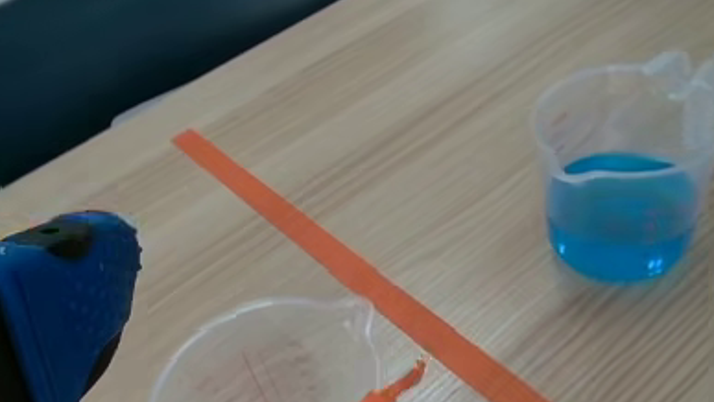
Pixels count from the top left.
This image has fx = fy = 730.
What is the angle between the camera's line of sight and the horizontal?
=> 40°
